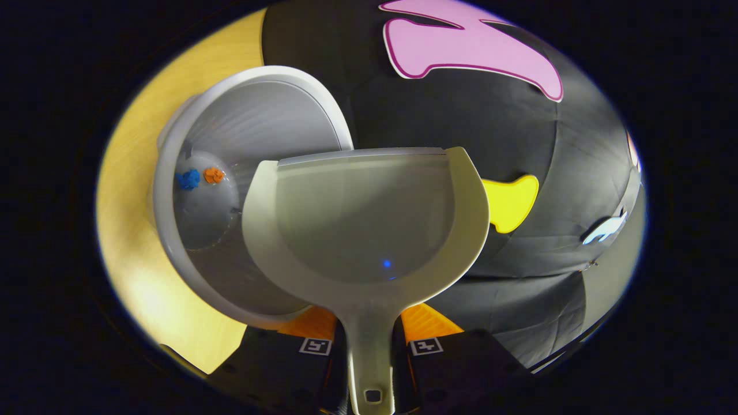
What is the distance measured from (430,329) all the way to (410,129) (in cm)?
33.8

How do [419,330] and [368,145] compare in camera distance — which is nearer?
[419,330]

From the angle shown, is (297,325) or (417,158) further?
(417,158)

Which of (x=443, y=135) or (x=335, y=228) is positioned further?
(x=443, y=135)

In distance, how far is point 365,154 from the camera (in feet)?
0.553

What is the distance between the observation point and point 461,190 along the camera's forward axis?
157 mm

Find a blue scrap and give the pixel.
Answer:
(188, 179)

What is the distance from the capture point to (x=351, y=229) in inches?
6.38

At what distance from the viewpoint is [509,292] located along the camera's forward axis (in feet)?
1.811

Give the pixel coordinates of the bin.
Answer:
[253, 115]

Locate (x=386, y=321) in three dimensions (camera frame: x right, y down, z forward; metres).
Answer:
(0.010, 0.078, 0.096)

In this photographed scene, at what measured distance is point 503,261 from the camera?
50.6cm

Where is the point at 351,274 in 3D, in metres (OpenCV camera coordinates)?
(-0.016, 0.060, 0.147)

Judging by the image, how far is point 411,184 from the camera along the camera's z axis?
0.549 feet

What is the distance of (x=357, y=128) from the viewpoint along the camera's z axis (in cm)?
33.3

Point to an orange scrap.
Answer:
(214,174)

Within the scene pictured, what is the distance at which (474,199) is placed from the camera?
0.460 ft

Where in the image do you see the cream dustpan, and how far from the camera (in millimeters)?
[363, 219], 164 millimeters

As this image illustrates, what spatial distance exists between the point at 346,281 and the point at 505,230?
48.3 centimetres

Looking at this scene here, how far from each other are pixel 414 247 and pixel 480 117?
306mm

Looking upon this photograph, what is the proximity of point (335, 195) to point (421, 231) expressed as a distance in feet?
0.285
